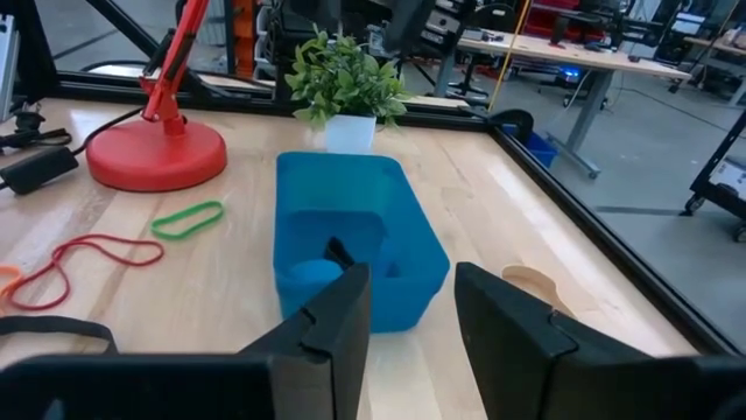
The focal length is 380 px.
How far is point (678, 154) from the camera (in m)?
3.387
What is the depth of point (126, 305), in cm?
28.6
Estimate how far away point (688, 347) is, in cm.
33.6
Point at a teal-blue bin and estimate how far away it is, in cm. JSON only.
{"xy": [345, 194], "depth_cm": 41.8}
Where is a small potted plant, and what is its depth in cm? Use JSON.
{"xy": [351, 89], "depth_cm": 45.5}
